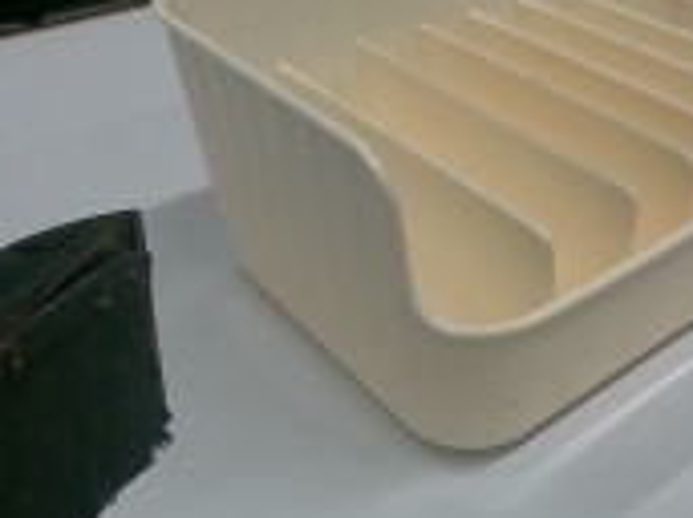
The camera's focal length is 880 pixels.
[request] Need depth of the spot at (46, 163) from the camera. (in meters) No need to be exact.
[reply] ~0.38 m
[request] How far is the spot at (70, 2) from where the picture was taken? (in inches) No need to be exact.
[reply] ~81 in
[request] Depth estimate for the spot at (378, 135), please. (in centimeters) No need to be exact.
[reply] ~25 cm
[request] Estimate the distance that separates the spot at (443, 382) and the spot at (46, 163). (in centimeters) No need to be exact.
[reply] ~23 cm
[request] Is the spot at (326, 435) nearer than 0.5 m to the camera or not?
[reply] Yes
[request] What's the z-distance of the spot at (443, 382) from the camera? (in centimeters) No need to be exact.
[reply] ~21 cm
